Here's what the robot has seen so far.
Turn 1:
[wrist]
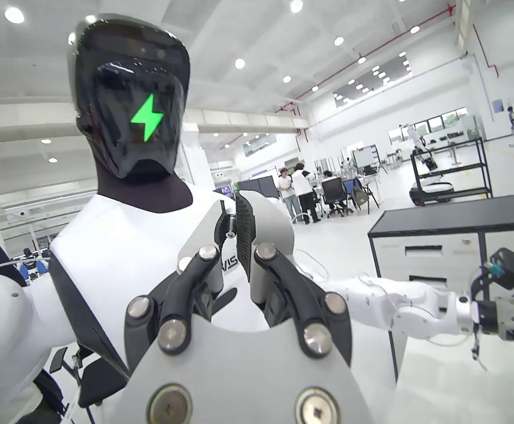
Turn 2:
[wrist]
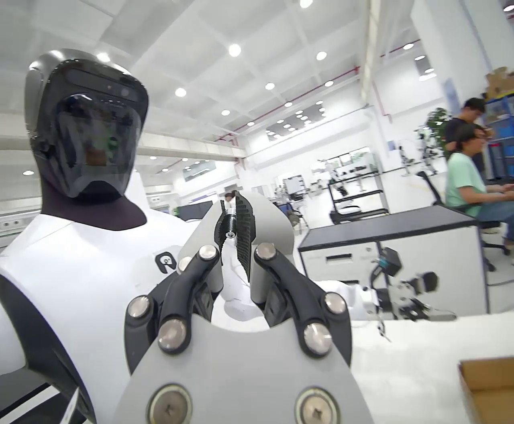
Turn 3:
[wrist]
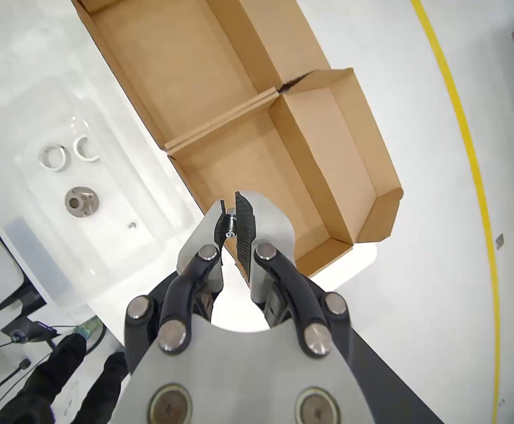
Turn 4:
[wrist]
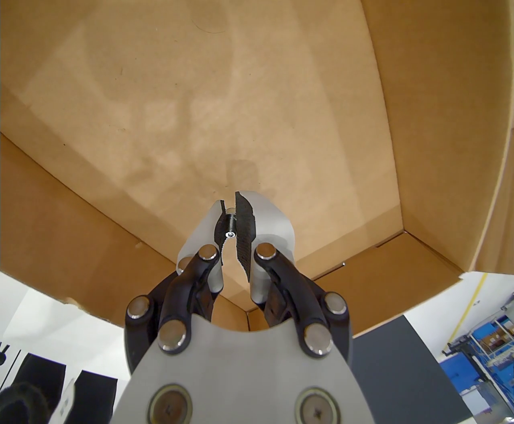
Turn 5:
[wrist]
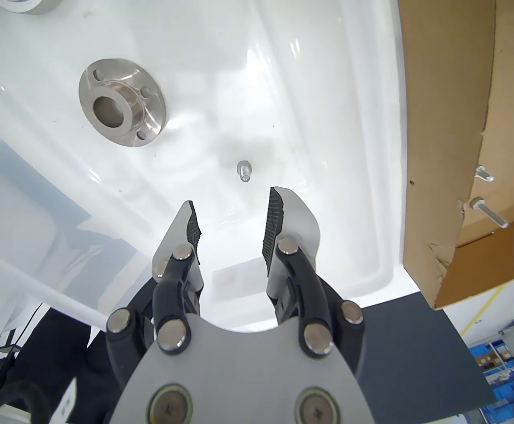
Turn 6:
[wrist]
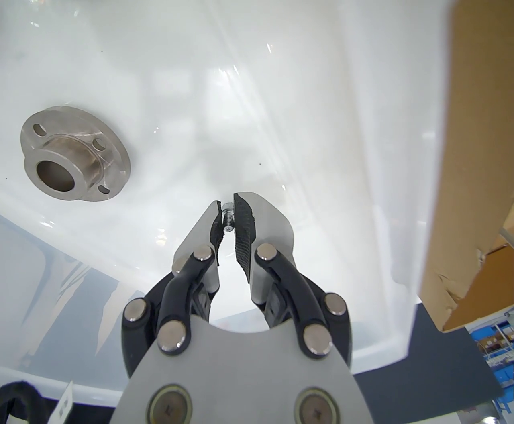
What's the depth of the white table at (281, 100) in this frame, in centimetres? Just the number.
10

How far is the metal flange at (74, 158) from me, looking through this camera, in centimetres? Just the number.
9

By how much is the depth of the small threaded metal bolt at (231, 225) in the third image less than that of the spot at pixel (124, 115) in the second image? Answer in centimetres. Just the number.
18

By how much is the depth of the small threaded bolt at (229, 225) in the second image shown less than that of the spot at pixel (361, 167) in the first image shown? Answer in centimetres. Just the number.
477

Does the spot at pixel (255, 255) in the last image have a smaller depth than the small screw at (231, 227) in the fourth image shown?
yes

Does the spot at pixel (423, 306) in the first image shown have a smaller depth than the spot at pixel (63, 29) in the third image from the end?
no

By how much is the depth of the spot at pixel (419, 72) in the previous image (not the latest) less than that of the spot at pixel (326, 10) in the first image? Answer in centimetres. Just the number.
365

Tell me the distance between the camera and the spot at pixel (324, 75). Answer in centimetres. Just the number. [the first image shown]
599

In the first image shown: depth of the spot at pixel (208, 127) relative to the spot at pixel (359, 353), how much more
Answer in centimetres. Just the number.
447

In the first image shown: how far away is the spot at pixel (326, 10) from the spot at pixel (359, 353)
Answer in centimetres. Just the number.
579

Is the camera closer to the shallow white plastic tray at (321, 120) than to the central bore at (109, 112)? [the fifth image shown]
no

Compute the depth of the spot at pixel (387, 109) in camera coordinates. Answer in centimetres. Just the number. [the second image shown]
546

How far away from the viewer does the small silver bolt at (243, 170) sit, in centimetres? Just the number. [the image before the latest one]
16

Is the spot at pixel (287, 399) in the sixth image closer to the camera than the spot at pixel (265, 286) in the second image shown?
yes

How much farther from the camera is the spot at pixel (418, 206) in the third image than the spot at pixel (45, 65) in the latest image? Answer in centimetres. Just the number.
48

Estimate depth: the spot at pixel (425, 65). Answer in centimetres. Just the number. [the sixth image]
9

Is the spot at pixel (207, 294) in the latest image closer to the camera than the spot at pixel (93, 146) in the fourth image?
yes

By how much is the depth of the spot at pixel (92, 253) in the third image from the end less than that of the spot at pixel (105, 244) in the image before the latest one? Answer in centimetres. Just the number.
9

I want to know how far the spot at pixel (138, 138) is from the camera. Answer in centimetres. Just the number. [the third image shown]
35

